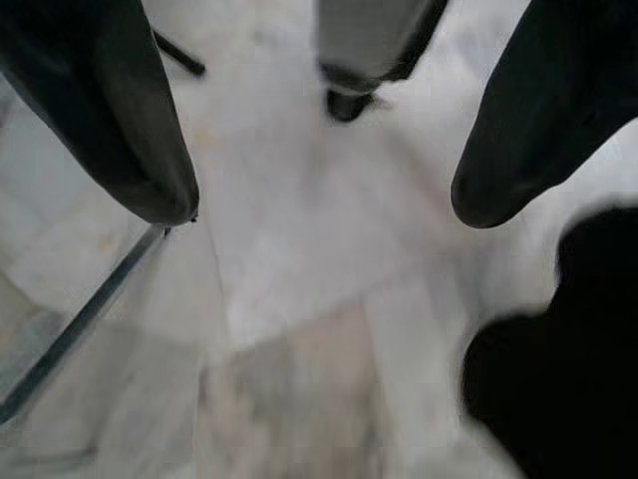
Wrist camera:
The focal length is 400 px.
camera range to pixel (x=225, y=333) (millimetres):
640
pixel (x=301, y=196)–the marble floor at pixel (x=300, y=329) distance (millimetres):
213
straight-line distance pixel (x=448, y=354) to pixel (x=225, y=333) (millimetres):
360
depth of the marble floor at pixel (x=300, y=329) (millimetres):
641
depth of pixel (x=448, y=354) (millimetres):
644
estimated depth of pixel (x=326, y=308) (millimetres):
640
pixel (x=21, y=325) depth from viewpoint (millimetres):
641
